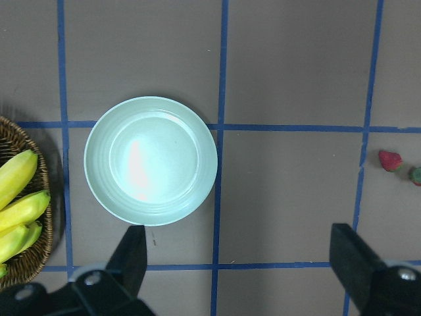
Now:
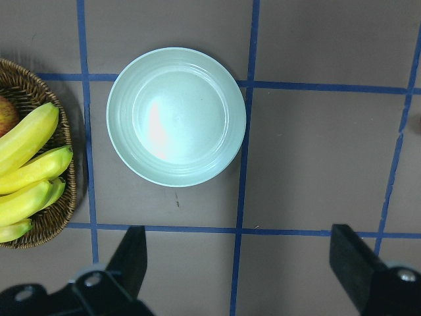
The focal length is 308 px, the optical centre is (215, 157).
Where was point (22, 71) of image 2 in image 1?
[4, 121]
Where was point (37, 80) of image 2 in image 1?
[18, 129]
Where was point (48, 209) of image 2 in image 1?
[24, 253]
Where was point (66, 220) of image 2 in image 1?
[41, 264]
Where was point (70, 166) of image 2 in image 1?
[47, 210]
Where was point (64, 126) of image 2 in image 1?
[42, 171]
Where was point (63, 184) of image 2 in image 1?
[40, 227]
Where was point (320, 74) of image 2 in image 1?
[281, 117]
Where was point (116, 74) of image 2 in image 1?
[94, 121]
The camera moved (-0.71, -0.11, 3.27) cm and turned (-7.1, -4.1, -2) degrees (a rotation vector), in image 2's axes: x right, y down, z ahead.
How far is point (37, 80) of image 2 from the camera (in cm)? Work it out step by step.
In image 1: (18, 129)
Lens distortion: small
With the camera's turn undone = (18, 129) rotated by (7.1, 4.1, 2) degrees = (46, 85)
Disparity in x = 46 - 37 = 9 px, too small to triangulate
Estimated depth ≈ 40.7 cm
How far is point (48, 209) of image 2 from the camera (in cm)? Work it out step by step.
In image 1: (24, 253)
Lens distortion: small
With the camera's turn undone = (24, 253) rotated by (7.1, 4.1, 2) degrees = (56, 204)
Disparity in x = 56 - 48 = 8 px, too small to triangulate
Estimated depth ≈ 46.3 cm
